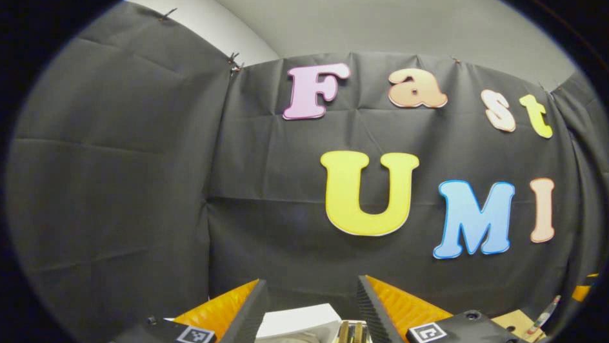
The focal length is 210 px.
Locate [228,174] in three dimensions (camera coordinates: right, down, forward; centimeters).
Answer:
(-33.0, 1.1, 85.4)

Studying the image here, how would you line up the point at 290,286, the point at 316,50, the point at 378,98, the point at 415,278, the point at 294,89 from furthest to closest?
the point at 316,50, the point at 294,89, the point at 378,98, the point at 290,286, the point at 415,278

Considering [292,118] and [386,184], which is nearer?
[386,184]

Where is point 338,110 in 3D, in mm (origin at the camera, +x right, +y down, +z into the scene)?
(141, -298, 831)

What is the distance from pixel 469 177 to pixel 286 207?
28.28 inches

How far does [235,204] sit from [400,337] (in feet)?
2.72

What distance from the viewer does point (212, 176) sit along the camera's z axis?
86.9 cm

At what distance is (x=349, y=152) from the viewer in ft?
2.50

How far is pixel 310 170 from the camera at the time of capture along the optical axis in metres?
0.78

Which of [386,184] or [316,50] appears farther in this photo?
[316,50]

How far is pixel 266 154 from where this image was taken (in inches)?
33.46

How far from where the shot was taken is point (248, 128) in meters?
0.91

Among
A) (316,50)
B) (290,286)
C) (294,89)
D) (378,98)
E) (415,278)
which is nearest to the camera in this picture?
(415,278)

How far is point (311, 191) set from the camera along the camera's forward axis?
0.76 meters

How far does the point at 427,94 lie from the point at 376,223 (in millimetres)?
654

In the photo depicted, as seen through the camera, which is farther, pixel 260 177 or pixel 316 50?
pixel 316 50

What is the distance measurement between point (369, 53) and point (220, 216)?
3.825 ft

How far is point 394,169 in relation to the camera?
69.4cm

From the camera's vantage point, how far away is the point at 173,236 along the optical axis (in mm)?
638

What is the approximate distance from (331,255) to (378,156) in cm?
44.5

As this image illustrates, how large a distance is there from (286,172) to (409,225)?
51.5cm

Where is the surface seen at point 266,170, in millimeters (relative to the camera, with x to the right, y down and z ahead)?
(-156, -4, 827)

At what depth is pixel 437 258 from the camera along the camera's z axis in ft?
1.81
